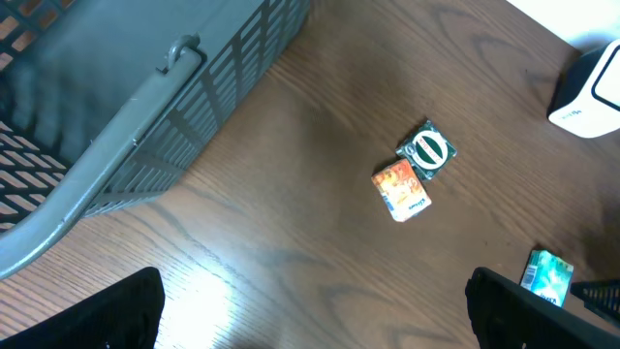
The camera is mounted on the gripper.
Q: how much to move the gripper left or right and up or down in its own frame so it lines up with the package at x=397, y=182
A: right by 116 millimetres, then down by 126 millimetres
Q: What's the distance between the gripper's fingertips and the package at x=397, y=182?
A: 354 millimetres
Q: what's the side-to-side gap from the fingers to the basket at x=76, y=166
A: left by 126 millimetres
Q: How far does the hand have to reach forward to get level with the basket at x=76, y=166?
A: 81 millimetres
